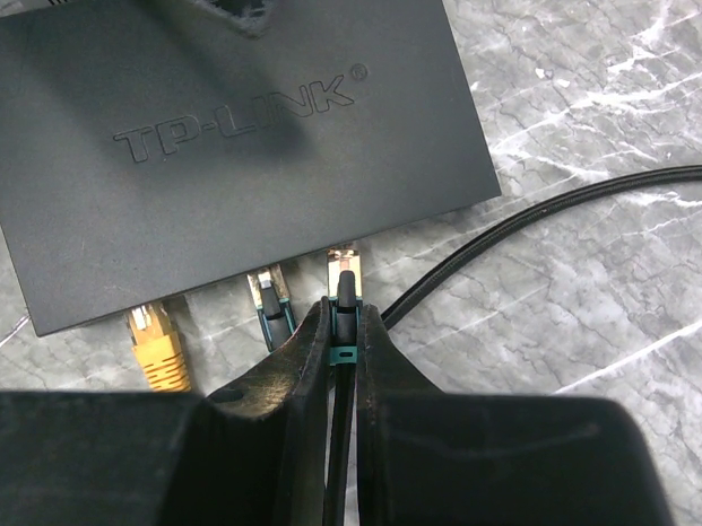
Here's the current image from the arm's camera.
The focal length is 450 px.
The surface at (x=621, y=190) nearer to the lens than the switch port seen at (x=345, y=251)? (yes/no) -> no
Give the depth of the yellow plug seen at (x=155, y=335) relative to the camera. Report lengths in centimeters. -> 15.0 centimeters
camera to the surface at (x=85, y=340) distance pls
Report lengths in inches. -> 6.5 inches
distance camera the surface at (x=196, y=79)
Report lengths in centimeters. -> 14.4 centimeters
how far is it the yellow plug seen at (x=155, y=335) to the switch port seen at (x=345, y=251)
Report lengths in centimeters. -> 7.0 centimeters
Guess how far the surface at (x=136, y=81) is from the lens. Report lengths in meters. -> 0.142 meters
